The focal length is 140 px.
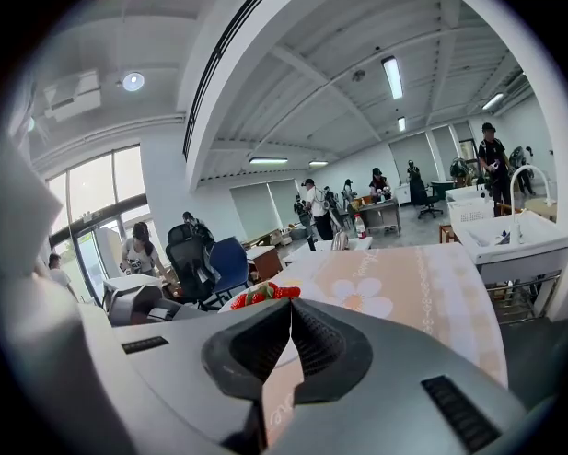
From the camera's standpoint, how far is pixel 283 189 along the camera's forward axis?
16.973 ft

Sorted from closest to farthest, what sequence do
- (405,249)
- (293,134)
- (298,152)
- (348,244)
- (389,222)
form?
(405,249) → (348,244) → (389,222) → (293,134) → (298,152)

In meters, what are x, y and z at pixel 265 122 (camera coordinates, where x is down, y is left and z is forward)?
(-1.984, 0.367, 2.276)

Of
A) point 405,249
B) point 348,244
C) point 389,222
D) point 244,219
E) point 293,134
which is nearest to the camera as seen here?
point 405,249

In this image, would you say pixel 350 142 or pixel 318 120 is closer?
pixel 318 120

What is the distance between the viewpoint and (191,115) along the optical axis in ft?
7.46

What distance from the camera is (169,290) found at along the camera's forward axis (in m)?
1.22

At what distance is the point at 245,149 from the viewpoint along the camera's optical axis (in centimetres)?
266.6

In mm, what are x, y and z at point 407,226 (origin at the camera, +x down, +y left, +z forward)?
(-44, -2902, 2591)

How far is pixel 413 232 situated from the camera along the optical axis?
7.203 feet

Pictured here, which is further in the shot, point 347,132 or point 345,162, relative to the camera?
point 345,162

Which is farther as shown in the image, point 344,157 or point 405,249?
point 344,157

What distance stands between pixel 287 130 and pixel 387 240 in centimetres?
321.6

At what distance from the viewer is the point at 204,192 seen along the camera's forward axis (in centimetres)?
380.5

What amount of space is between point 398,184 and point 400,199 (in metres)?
0.56

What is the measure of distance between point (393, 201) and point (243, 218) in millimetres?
4152

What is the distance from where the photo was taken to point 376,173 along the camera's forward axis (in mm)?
2544

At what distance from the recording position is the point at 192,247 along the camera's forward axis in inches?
54.35

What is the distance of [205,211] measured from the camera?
12.462 feet

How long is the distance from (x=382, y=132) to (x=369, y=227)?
3.16m

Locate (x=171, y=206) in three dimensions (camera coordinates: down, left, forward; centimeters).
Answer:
(-57.7, 310.1, 325.2)

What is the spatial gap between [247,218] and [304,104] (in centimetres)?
358.1

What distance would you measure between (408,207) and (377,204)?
269.9 centimetres
